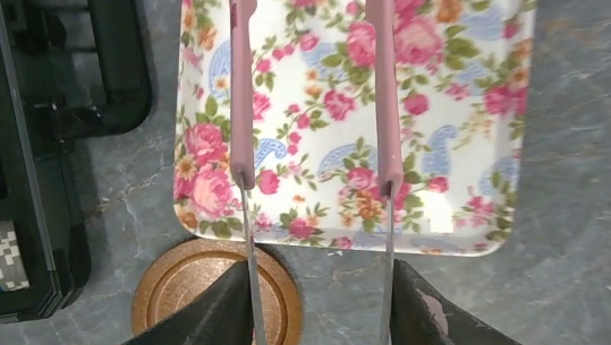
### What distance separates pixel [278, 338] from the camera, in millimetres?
around 312 mm

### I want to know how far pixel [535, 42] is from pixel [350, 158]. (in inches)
around 5.6 in

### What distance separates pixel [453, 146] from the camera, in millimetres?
around 314 mm

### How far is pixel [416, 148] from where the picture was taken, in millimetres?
around 315 mm

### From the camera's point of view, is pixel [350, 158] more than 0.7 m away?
no

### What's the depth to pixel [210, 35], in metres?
around 0.319 m

